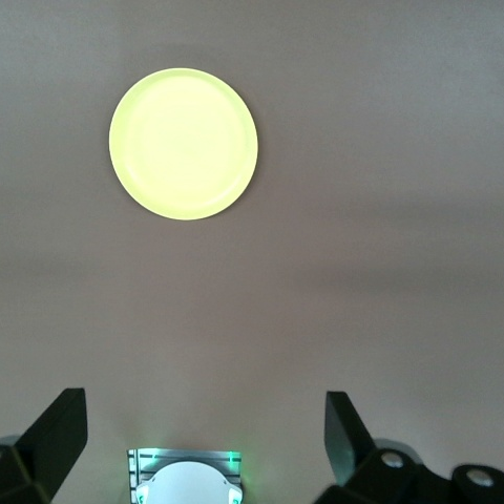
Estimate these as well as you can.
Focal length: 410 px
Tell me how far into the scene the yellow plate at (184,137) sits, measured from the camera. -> 515 mm.
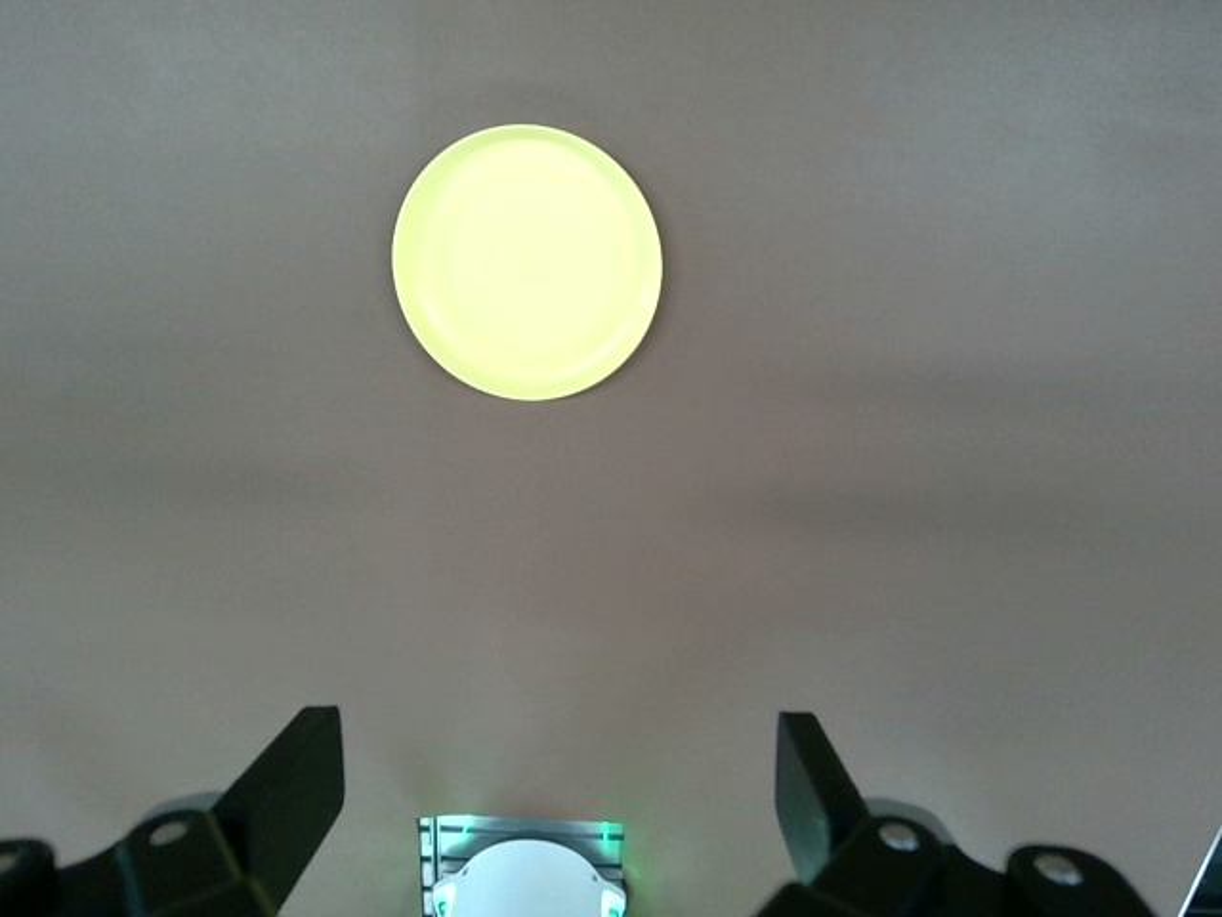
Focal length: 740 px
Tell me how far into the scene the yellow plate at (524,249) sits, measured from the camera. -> 516 mm.
